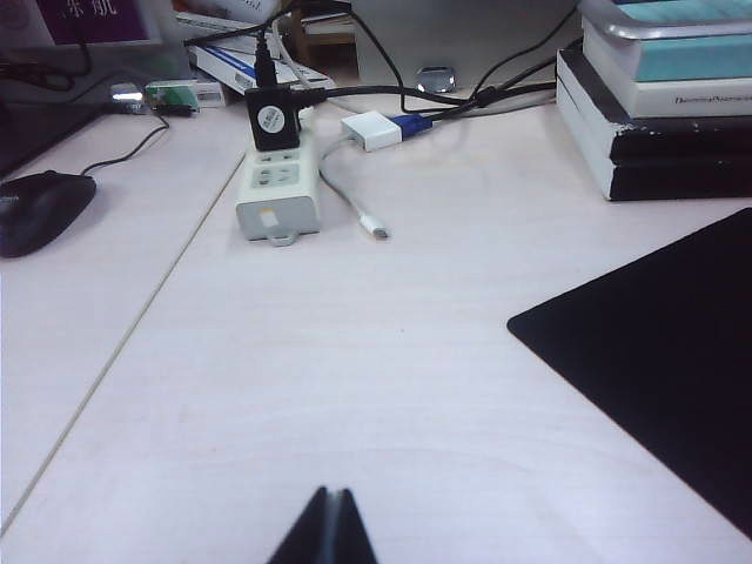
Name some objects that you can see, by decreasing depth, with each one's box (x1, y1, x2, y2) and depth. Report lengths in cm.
- black cable: [0, 26, 93, 92], 62.9 cm
- computer monitor: [0, 0, 190, 176], 61.0 cm
- computer monitor: [352, 0, 582, 87], 58.6 cm
- black cable: [324, 85, 466, 106], 50.1 cm
- black power adapter: [244, 33, 325, 152], 41.2 cm
- black computer mouse: [0, 170, 96, 257], 41.1 cm
- thick book: [557, 80, 752, 201], 38.3 cm
- thick book: [557, 49, 752, 160], 37.8 cm
- thick book: [583, 32, 752, 118], 37.7 cm
- thick book: [583, 0, 752, 82], 37.2 cm
- white power strip: [236, 109, 320, 246], 36.7 cm
- black mouse pad: [508, 208, 752, 538], 27.7 cm

